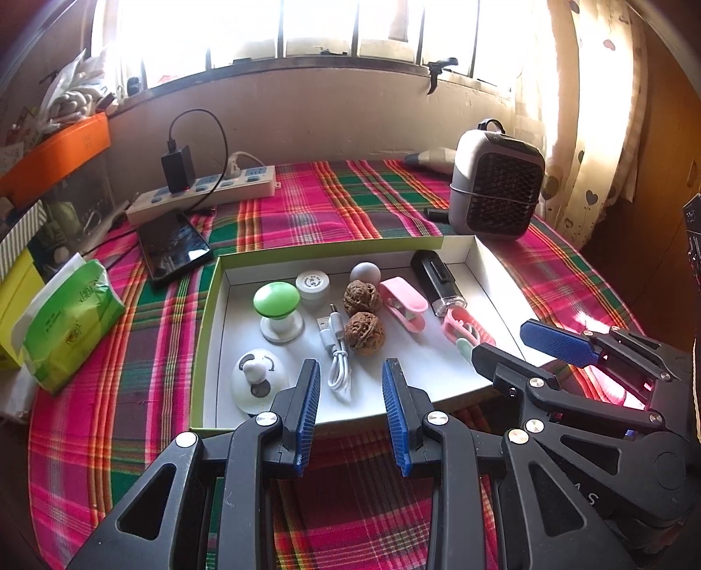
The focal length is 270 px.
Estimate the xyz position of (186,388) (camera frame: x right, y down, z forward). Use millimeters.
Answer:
(-118, 65, 161)

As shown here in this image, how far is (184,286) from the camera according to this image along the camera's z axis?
0.756 ft

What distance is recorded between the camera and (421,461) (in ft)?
0.213

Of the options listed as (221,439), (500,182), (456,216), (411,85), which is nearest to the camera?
(221,439)

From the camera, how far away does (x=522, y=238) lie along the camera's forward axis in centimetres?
32.5

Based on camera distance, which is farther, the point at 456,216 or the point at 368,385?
the point at 456,216

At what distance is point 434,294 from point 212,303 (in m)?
0.173

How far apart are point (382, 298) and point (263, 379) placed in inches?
4.54

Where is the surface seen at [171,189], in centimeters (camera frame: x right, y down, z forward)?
(-27.6, -16.8, 32.6)

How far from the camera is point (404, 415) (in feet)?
0.260

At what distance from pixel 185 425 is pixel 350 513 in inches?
4.67

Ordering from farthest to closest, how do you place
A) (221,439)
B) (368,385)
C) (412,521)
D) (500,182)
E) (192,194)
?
(192,194)
(500,182)
(368,385)
(412,521)
(221,439)

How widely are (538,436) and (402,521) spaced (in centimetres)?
10.0

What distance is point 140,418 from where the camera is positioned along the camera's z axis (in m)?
0.138

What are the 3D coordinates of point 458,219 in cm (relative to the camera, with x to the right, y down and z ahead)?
(12.6, -9.1, 28.7)

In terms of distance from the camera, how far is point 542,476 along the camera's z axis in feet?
0.155

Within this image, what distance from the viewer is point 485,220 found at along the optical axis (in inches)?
10.90

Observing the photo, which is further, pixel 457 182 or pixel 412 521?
pixel 457 182

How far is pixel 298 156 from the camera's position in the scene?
0.483 metres

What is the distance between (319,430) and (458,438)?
0.267 ft

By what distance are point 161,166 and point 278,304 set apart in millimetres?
479

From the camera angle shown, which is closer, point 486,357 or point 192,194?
point 486,357

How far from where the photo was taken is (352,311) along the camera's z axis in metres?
0.196
